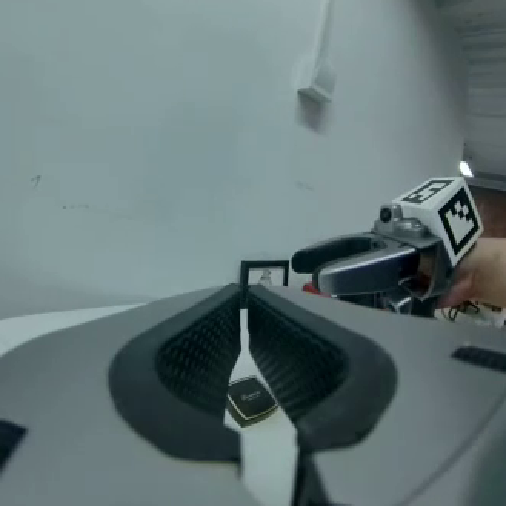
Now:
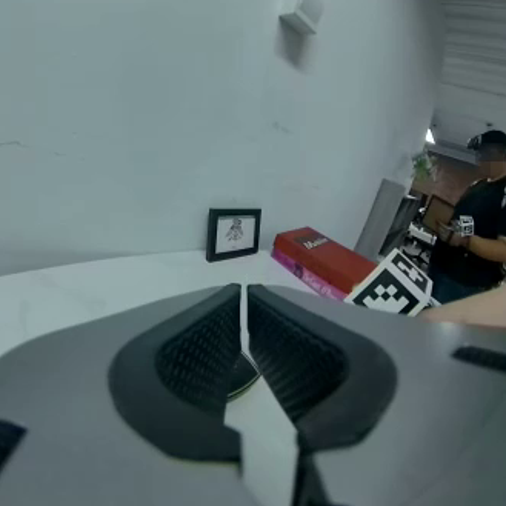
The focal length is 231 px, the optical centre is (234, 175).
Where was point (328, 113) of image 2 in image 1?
[349, 168]
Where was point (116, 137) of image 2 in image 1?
[163, 202]
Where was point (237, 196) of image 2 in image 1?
[266, 249]
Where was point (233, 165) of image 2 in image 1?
[261, 223]
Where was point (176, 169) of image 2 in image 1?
[212, 228]
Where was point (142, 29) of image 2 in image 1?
[183, 116]
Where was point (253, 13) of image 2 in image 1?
[273, 91]
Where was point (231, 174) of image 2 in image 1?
[260, 231]
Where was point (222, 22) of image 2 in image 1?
[248, 103]
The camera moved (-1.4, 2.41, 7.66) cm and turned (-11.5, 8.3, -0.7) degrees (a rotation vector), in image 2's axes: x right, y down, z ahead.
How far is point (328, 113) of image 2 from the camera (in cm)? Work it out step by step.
Match in image 1: (349, 168)
Lens distortion: too large to triangulate
Depth ≈ 64.6 cm
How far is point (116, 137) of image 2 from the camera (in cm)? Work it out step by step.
Match in image 1: (163, 202)
Lens distortion: too large to triangulate
Depth ≈ 33.6 cm
